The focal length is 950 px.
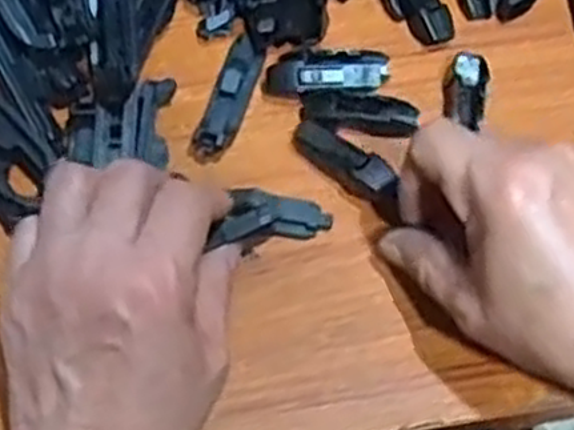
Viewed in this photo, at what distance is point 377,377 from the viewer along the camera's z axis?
0.404 metres

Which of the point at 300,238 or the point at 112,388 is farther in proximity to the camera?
the point at 300,238

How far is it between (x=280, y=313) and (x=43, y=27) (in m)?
0.170

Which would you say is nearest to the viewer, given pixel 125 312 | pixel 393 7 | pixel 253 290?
pixel 125 312

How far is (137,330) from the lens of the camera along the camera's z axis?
1.091 ft

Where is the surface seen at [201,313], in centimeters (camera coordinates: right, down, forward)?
(-3.4, 3.9, 37.6)

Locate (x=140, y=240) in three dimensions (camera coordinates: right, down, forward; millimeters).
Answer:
(-54, 9, 349)

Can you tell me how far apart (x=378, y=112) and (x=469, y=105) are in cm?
4.2

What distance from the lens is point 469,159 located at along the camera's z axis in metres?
0.350

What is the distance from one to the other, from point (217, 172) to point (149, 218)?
8.9 cm

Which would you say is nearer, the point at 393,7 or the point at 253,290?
the point at 253,290

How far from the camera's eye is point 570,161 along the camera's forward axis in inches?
13.81

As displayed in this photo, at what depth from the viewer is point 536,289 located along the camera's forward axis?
339 millimetres

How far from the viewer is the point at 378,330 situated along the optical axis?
16.17 inches

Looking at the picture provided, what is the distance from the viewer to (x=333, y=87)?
17.68 inches

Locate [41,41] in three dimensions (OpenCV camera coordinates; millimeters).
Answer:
(-111, -79, 424)

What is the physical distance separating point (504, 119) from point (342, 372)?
5.69 inches

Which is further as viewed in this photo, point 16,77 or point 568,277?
point 16,77

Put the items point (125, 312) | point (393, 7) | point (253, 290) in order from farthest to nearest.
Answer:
point (393, 7) → point (253, 290) → point (125, 312)

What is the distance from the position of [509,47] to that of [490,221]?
166mm

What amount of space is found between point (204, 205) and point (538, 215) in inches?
4.79

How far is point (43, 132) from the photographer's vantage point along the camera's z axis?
430mm

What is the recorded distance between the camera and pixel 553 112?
458 millimetres
